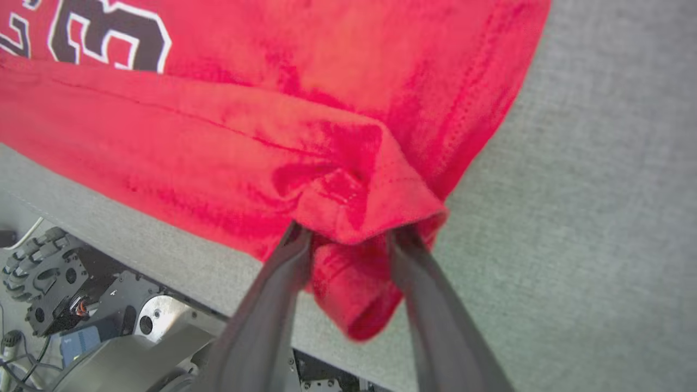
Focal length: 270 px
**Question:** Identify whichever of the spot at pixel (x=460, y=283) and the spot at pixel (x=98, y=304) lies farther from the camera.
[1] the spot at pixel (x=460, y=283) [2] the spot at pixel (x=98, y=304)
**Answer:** 2

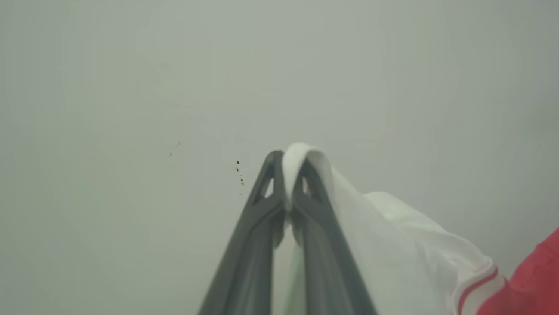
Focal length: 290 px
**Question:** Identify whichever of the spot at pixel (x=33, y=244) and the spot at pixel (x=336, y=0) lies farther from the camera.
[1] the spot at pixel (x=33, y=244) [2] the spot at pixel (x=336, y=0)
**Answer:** 2

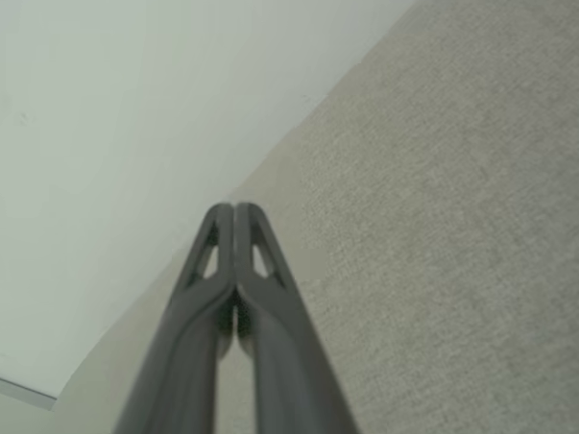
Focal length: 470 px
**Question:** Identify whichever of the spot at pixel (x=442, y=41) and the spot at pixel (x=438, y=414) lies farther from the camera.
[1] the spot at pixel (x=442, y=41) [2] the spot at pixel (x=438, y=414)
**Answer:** 1

